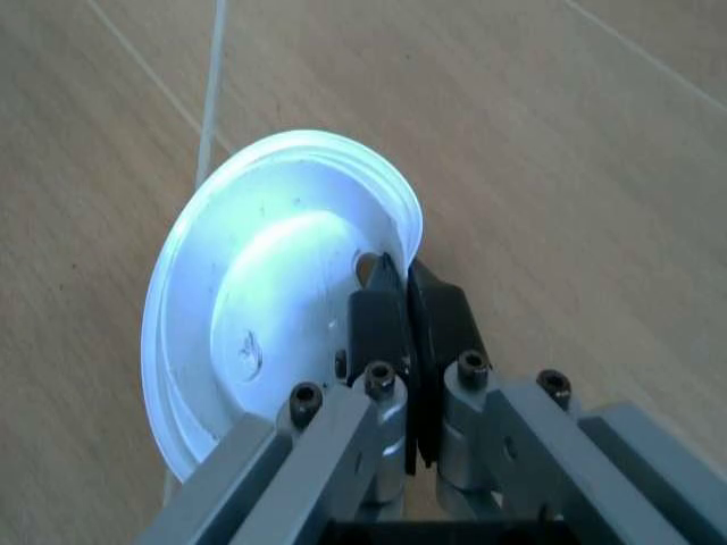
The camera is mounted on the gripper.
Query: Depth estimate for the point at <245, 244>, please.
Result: roughly 14.5 cm
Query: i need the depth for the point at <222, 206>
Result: roughly 13.8 cm
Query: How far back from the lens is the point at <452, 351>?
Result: roughly 10.0 cm
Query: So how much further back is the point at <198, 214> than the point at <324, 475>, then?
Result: roughly 7.1 cm
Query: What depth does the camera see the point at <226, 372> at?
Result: roughly 13.8 cm
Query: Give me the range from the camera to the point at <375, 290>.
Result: roughly 11.9 cm
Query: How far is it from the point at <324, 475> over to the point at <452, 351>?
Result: roughly 4.9 cm
